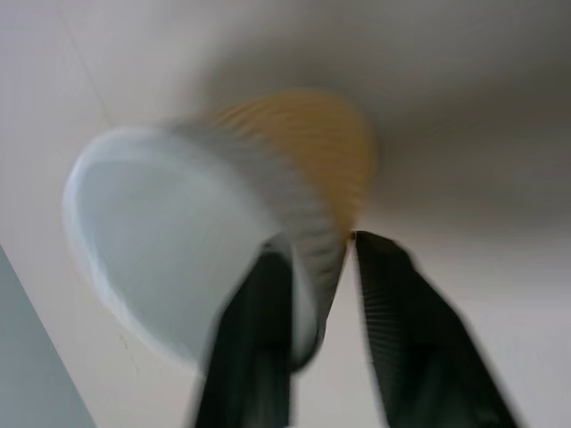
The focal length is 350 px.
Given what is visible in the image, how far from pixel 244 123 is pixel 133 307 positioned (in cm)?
7.1

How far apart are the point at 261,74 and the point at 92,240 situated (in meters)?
0.099

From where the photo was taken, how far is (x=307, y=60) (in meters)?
0.142

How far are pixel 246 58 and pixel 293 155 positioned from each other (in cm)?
9.3

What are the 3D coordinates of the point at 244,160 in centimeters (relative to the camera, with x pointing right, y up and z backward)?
(-0.9, 1.3, -7.9)

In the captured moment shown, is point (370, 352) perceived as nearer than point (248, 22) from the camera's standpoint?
Yes

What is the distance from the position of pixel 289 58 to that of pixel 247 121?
0.230 ft

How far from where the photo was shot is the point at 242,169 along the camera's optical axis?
78 millimetres

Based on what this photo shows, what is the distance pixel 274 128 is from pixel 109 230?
59mm

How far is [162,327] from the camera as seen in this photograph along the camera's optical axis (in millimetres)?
114

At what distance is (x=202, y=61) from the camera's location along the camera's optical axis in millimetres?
172

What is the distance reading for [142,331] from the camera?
0.115 meters

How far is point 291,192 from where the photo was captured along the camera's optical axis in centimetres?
7.9

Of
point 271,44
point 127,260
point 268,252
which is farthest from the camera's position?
point 271,44

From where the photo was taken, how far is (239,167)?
7.8cm

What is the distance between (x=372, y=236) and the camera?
0.091 metres

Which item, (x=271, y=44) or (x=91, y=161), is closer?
(x=91, y=161)

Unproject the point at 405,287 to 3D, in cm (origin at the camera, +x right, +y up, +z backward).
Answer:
(2.4, -1.4, -7.1)

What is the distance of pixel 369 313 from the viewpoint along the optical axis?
0.081m

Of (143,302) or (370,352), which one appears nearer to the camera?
(370,352)

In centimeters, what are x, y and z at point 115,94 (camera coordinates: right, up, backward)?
(-10.7, 7.6, -21.9)

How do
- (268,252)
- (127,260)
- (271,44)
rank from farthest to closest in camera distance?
(271,44) → (127,260) → (268,252)

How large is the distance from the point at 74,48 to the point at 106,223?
0.602 feet
